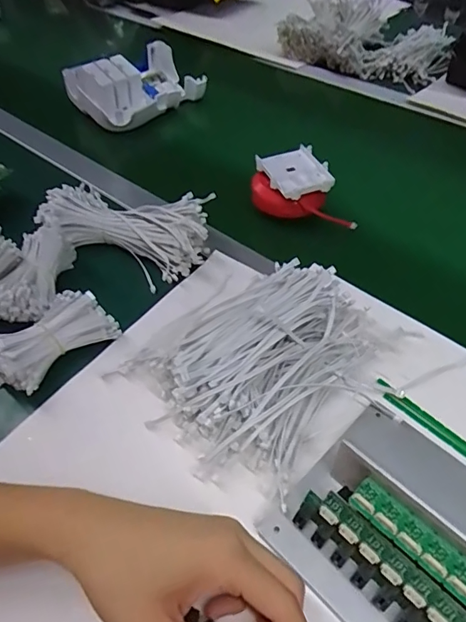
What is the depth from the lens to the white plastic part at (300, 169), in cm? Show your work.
Opposite edges: (255, 156), (334, 183)
True size across the line of sight ≈ 9.5 cm
Apparent size = √((334 - 255)² + (183 - 156)²) = 83 px
Focal length ≈ 470 px
Distance from the camera = focal length · true size / apparent size = 470 · 9.5 / 83 = 53.8 cm
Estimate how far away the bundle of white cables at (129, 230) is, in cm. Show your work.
Opposite edges: (34, 220), (208, 233)
True size across the line of sight ≈ 19.2 cm
Apparent size = √((208 - 34)² + (233 - 220)²) = 174 px
Distance from the camera = focal length · true size / apparent size = 470 · 19.2 / 174 = 51.9 cm
